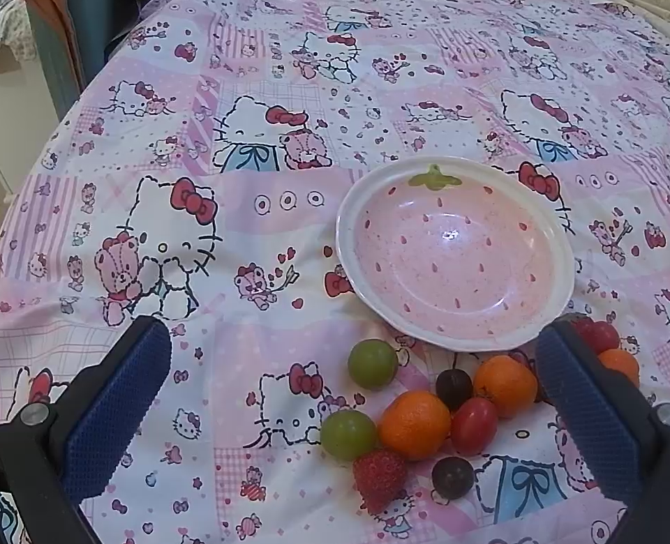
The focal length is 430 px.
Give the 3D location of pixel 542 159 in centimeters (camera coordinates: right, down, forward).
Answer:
(21.8, -11.2, 40.1)

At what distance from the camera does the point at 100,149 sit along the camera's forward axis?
342mm

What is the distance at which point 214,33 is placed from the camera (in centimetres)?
48.3

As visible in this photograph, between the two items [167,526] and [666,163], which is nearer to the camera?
[167,526]

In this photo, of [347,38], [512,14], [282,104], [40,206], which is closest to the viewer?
[40,206]

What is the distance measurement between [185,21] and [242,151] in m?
0.244

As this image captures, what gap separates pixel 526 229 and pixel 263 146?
249 mm

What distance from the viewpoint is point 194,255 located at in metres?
0.315

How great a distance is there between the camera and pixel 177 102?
394mm

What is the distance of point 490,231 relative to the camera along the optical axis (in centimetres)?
36.7

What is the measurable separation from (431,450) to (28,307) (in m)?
0.286

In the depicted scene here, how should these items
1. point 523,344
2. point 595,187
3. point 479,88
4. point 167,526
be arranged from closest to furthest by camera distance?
1. point 167,526
2. point 523,344
3. point 595,187
4. point 479,88

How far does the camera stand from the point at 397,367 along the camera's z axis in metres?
0.270

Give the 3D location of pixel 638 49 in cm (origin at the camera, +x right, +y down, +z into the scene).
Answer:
(61.5, -41.8, 61.6)

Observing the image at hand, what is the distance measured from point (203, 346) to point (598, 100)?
0.573 meters

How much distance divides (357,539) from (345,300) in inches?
6.51

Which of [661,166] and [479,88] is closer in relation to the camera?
[661,166]

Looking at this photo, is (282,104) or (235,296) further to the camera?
(282,104)

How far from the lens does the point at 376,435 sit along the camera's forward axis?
237 millimetres

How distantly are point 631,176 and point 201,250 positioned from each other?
438mm

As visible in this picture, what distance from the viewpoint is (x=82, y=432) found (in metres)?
0.069

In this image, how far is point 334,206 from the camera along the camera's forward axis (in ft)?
1.160

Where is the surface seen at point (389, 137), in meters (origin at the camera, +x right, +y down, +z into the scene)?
(0.054, -0.134, 0.412)
